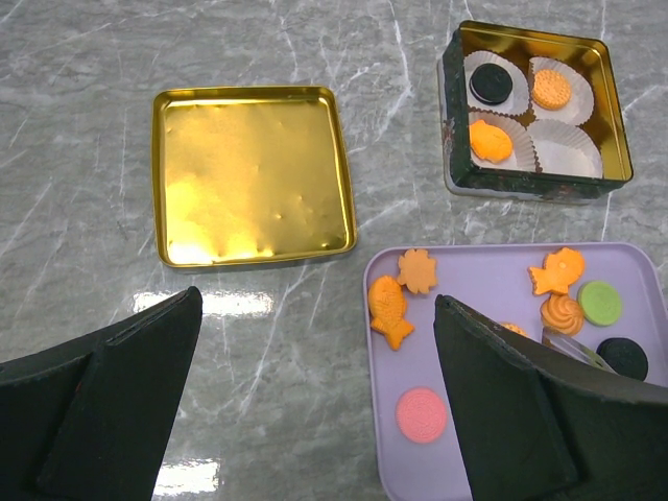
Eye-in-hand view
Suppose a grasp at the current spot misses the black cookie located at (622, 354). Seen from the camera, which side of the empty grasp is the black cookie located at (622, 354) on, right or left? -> right
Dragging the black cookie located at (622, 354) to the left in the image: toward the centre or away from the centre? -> toward the centre
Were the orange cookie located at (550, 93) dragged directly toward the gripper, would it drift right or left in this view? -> left
